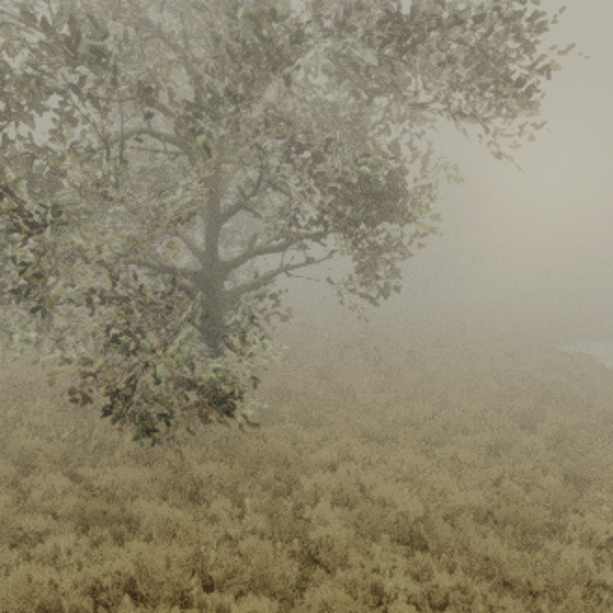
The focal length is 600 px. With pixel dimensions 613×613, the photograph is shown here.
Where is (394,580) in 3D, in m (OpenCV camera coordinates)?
(1.02, 3.17, 6.56)

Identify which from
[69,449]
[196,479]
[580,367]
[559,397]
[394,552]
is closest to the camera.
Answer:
[394,552]

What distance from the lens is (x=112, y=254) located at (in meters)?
8.77

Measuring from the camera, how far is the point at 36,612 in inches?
240

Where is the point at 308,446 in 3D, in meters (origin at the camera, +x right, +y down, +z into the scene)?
(0.06, 2.86, 11.82)

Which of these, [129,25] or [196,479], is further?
[129,25]

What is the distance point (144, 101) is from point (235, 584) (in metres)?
6.30

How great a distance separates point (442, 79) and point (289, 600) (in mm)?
7013

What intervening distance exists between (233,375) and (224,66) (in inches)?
171

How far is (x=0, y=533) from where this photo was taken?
7.61 meters

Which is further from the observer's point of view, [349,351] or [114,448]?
[349,351]

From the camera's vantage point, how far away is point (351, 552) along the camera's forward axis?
23.3 ft

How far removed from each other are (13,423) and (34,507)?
13.5 ft

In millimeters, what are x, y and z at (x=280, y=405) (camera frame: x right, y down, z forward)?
(-625, 2568, 15015)

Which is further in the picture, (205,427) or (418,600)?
(205,427)

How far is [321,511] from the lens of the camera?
320 inches

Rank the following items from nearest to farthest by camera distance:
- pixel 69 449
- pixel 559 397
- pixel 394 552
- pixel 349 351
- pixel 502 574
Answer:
pixel 502 574
pixel 394 552
pixel 69 449
pixel 559 397
pixel 349 351

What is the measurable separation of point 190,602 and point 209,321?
6729 millimetres

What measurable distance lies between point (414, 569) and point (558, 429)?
296 inches

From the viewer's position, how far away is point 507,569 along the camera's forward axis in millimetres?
6819

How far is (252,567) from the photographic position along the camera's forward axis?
21.8ft

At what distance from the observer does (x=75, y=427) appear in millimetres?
11903
